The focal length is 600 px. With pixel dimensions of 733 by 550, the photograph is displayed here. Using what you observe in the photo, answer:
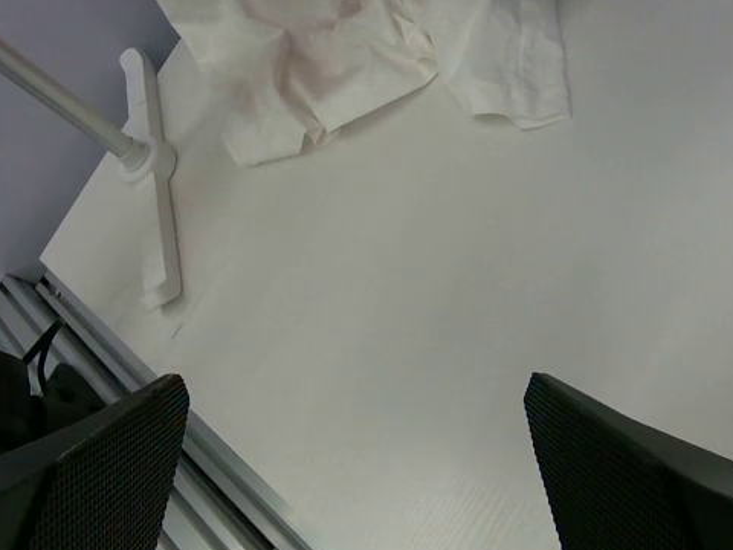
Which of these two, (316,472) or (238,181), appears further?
(238,181)

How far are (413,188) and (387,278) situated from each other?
75 mm

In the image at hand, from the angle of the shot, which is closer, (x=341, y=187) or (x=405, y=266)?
(x=405, y=266)

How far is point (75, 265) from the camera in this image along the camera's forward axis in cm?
65.6

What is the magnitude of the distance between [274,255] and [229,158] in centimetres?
14.1

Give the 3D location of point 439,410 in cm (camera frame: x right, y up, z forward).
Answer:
(4.6, -8.7, 38.1)

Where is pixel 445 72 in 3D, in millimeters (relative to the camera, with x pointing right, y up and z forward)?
(59, 151, 458)

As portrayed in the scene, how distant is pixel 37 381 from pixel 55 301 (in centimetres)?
10.6

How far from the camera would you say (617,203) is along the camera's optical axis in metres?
0.378

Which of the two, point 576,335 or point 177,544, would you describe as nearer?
point 576,335

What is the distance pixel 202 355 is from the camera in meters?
0.505

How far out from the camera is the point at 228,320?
0.506 meters

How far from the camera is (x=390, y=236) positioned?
0.456 meters

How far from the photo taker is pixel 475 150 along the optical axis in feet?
1.471

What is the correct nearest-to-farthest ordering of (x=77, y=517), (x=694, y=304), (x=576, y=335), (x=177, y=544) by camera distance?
(x=77, y=517) < (x=694, y=304) < (x=576, y=335) < (x=177, y=544)

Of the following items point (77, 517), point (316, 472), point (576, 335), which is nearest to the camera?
point (77, 517)

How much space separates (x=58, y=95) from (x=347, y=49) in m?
0.261

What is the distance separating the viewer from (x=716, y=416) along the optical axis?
0.305 meters

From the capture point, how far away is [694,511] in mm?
74

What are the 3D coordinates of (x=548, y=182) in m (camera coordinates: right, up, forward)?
(0.123, 0.062, 0.408)

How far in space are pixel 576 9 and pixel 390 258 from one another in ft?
0.757

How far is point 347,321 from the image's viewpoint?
44.4 cm

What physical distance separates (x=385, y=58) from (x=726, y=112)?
250 millimetres
